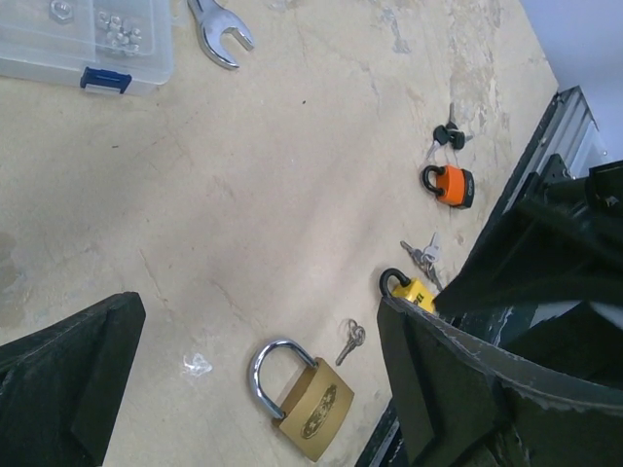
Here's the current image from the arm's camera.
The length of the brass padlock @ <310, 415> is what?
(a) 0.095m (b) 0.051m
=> (a) 0.095m
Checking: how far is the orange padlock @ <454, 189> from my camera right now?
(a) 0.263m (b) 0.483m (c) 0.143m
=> (b) 0.483m
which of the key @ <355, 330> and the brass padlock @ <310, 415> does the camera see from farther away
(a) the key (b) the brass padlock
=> (a) the key
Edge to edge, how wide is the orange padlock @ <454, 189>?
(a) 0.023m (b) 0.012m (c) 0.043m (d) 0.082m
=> (c) 0.043m
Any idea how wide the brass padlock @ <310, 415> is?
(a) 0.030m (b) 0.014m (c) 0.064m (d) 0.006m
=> (c) 0.064m
